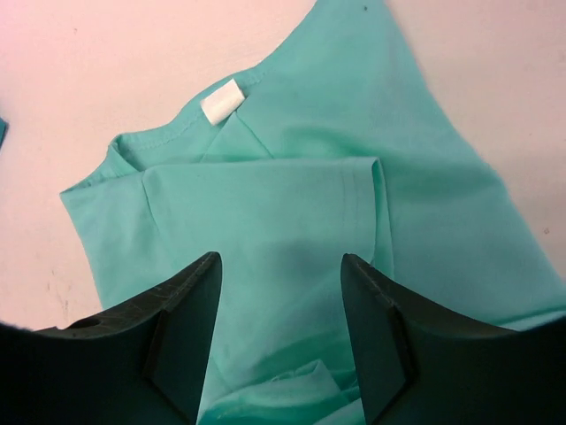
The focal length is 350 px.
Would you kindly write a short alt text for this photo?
A teal garment lies partly folded on a pale surface, with two black gripper fingers in the foreground.
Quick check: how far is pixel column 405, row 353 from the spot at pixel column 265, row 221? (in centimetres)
14.2 centimeters
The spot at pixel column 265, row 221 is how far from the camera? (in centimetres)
20.5 centimeters
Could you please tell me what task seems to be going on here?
The gripper seems to be folding or otherwise handling a piece of clothing.
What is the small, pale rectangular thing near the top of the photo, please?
It looks like a white label attached to the fabric.
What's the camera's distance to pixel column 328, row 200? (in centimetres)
19.3 centimeters
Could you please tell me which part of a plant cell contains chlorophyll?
The chloroplasts
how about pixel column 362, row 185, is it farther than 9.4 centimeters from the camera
yes
